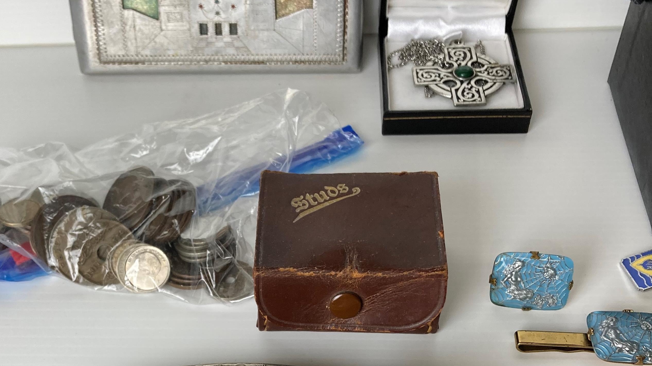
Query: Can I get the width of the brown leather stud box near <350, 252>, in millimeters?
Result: I'd say 72 millimeters.
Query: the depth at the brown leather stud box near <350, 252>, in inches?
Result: I'd estimate 15.0 inches.
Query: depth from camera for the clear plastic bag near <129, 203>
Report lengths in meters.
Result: It's about 0.432 meters away.
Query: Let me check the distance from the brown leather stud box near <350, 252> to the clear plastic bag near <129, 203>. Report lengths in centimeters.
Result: They're about 10.5 centimeters apart.
